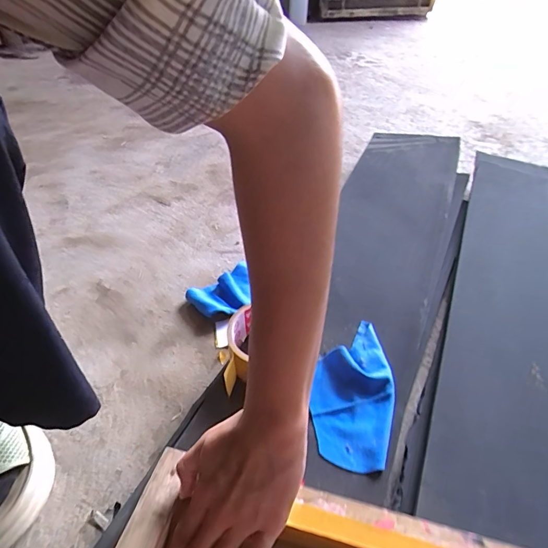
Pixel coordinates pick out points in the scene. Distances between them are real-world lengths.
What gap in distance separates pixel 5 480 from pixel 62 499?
0.055m

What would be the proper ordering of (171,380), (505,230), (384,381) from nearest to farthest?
1. (384,381)
2. (171,380)
3. (505,230)

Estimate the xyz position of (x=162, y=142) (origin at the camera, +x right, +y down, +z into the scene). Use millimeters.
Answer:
(-265, -313, 919)

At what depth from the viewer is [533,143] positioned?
100.3 centimetres

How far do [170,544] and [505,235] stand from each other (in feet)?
2.060

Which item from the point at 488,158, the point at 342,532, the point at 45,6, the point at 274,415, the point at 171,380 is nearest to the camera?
the point at 45,6

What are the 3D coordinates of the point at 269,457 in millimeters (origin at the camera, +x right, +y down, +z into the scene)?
(-3, 125, 263)

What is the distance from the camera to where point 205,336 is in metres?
0.513

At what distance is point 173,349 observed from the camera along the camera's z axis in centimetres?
49.6

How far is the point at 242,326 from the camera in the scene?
447mm

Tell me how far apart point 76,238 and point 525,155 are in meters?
1.001

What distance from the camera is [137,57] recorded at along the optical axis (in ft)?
0.480

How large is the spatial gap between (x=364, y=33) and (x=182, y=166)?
1.722m

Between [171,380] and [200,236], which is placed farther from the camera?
[200,236]

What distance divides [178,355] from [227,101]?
382mm

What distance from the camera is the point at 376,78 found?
1.363 m

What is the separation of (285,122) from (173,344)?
374 millimetres

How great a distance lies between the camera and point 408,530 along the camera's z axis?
0.931 ft

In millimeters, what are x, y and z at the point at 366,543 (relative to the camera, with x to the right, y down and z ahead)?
(67, 195, 279)

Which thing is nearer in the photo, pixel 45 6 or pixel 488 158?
pixel 45 6

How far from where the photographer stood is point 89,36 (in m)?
0.155

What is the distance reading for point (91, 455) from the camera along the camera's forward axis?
397 mm

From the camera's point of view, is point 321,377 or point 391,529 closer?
point 391,529
